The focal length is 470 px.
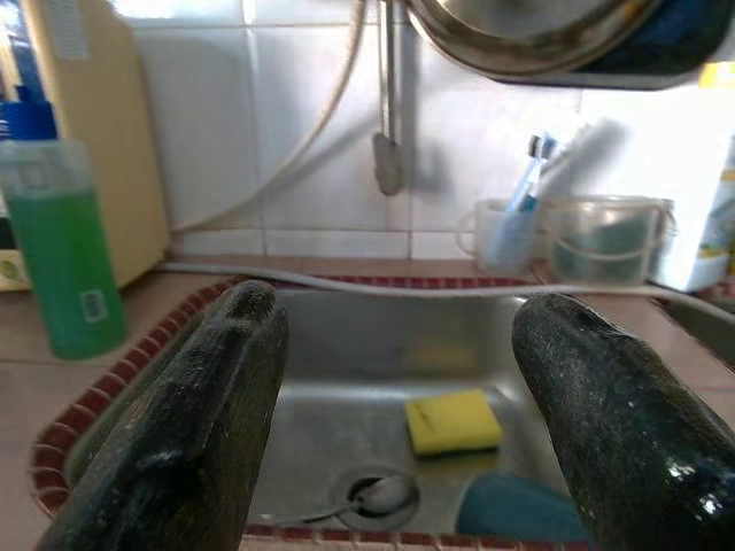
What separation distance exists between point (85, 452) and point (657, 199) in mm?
567

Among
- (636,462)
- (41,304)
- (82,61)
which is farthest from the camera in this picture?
(82,61)

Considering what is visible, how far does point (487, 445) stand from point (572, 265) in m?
0.211

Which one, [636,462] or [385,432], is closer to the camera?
[636,462]

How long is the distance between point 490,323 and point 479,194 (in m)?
0.162

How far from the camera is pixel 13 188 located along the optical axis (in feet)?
1.080

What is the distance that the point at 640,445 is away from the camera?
0.062 meters

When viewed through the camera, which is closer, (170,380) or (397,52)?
(170,380)

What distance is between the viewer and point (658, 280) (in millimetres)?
508

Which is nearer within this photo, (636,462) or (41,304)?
(636,462)

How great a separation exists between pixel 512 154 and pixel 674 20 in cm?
19.5

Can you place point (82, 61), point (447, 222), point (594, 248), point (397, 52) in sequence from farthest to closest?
point (447, 222), point (397, 52), point (594, 248), point (82, 61)

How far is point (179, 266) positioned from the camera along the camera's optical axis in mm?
555

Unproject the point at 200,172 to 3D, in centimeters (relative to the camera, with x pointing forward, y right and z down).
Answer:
(57.9, -21.3, -12.6)

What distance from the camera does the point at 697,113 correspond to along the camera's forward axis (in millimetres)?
460

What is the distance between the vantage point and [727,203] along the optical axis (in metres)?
0.469

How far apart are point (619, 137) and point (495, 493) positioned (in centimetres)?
42.6

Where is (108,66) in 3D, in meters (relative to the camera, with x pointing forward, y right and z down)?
(0.449, -0.256, -0.203)

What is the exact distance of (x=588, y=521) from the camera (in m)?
0.073

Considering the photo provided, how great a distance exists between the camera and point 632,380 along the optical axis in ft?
0.218

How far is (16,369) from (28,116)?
7.65 inches

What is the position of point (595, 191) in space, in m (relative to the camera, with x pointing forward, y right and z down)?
(0.563, 0.277, -0.100)

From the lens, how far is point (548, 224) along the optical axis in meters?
0.497
